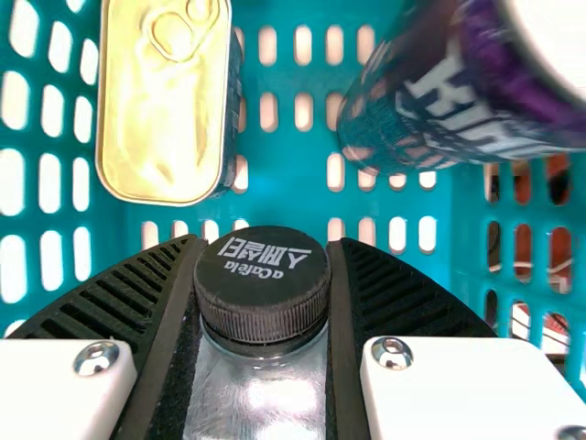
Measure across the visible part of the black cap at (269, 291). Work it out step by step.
Actual size ≈ 3.7 cm
Edges: (196, 291), (329, 291)
Size in the image = 329 − 196 = 133 px
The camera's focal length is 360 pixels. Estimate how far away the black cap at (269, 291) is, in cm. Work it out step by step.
Distance from the camera = focal length × actual size ÷ size in the image = 360 × 3.7 ÷ 133 = 10.0 cm
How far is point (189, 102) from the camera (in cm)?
16.0
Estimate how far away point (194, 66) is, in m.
0.160
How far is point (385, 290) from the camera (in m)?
0.096
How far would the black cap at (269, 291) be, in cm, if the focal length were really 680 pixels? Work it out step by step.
Distance from the camera = focal length × actual size ÷ size in the image = 680 × 3.7 ÷ 133 = 18.9 cm
